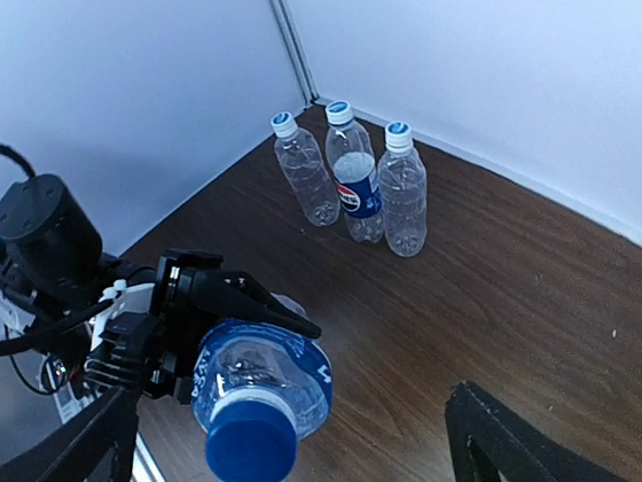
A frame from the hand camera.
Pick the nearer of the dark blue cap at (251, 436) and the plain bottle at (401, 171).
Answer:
Looks like the dark blue cap.
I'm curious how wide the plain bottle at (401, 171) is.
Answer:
Something like 0.057 metres.
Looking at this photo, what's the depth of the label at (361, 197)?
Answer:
Looks like 0.519 metres.
